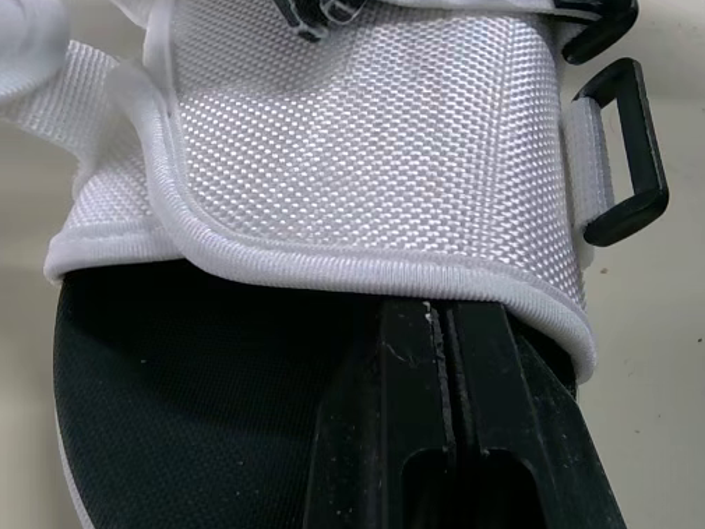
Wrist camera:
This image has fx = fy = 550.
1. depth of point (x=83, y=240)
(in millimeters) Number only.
106
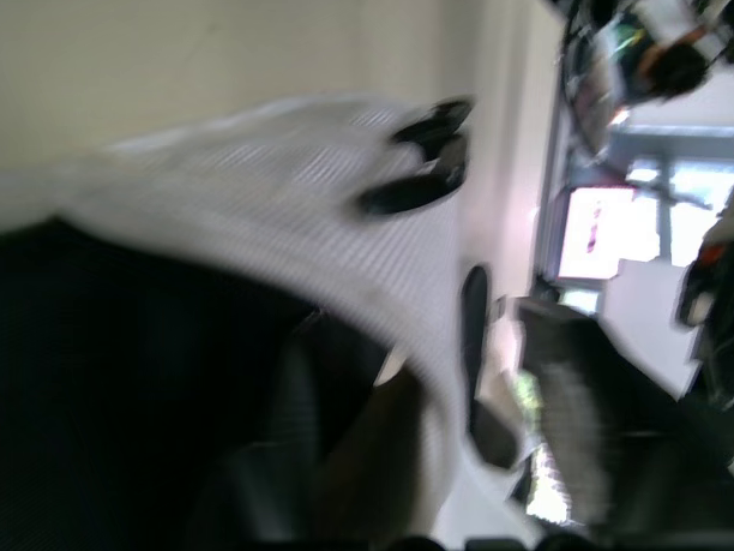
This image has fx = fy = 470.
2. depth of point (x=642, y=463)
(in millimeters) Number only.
71
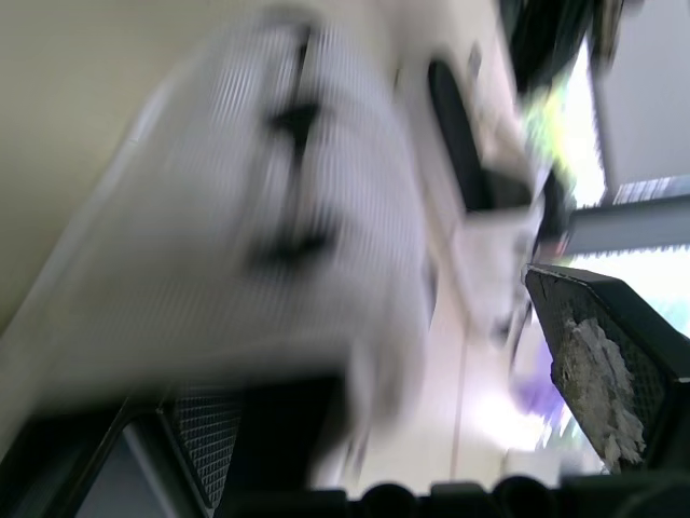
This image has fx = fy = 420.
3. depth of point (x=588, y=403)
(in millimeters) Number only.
74
